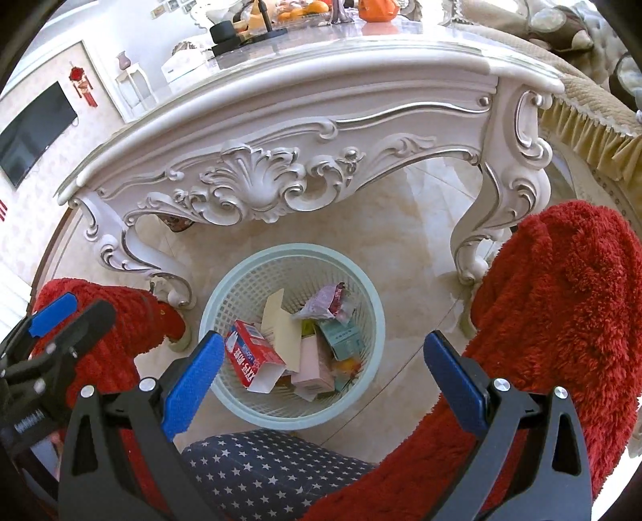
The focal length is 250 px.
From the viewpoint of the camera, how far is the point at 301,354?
343mm

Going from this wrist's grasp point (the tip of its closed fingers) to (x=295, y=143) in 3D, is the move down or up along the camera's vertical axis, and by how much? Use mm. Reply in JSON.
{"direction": "up", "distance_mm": 161}

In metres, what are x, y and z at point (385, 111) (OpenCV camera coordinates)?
(0.061, -0.153, 0.210)

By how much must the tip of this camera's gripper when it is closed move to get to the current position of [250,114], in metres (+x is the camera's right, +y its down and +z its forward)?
(-0.072, -0.175, 0.062)

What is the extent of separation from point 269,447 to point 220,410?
0.312 metres

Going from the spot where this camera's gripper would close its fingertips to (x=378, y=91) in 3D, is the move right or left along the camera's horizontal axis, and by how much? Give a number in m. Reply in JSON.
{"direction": "right", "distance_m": 0.049}

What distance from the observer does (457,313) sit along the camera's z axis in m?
0.474

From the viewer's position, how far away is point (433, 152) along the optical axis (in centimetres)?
25.6

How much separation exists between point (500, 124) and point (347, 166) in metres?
0.198

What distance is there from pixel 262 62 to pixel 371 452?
591mm

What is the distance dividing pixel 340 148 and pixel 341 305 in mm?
197

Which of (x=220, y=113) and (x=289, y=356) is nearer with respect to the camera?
(x=220, y=113)

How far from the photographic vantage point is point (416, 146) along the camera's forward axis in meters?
0.249

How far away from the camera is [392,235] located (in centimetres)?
60.4

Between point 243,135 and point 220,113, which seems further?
point 243,135

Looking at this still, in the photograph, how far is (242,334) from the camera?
0.308 metres

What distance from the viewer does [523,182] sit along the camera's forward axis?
0.749 feet

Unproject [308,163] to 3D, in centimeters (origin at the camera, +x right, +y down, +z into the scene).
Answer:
(-2.0, -11.1, 26.0)

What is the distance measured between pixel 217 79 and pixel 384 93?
154 mm

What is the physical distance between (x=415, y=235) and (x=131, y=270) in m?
0.675

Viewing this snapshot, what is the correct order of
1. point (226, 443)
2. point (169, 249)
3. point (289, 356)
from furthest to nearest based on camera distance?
point (169, 249), point (289, 356), point (226, 443)

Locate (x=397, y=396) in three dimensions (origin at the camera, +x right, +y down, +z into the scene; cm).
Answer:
(14.0, 26.1, 41.4)

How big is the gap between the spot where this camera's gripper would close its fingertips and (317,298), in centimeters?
20.8

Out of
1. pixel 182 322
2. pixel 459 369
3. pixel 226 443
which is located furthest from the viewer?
pixel 182 322

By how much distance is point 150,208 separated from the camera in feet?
1.028

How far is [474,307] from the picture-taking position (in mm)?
422

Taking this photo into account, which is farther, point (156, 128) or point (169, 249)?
point (169, 249)
